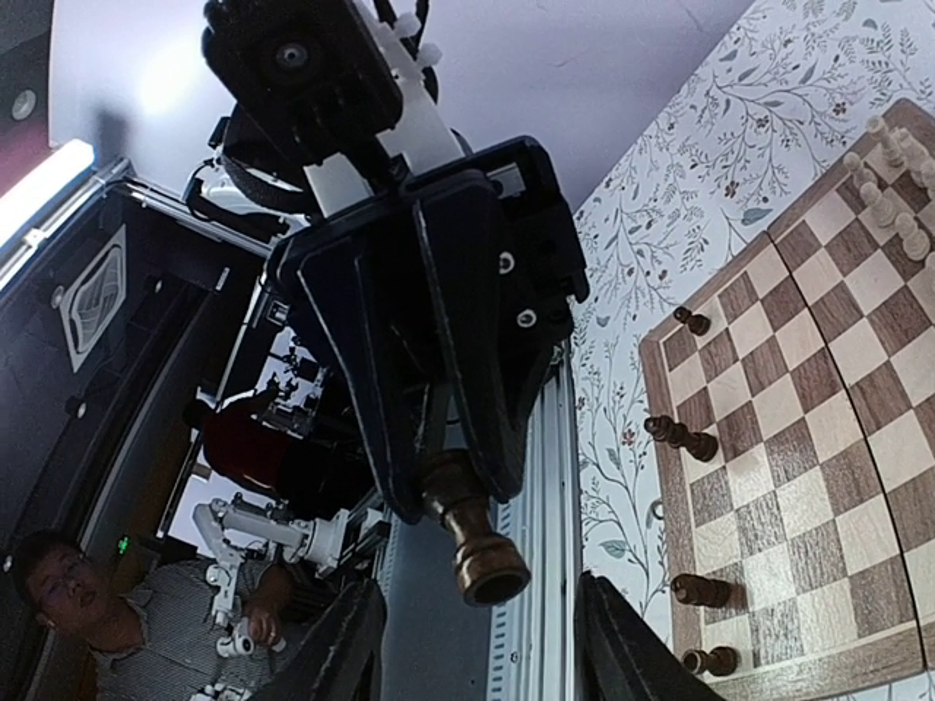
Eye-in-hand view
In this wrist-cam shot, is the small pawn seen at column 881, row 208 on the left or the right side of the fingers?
Pretty sure it's right.

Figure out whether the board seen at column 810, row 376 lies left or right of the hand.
Right, no doubt.

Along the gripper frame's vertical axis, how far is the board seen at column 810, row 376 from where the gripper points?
The gripper's vertical error to the board seen at column 810, row 376, expressed in its own frame, is 26 millimeters down.

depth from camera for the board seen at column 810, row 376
Approximately 232 millimeters.

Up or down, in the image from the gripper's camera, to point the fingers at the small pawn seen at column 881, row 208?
It has to go up to point at the small pawn seen at column 881, row 208.

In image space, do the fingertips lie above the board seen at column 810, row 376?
No.

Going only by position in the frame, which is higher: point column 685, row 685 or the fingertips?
The fingertips are higher in the frame.

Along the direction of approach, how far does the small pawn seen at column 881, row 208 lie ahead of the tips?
Still 155 millimeters.

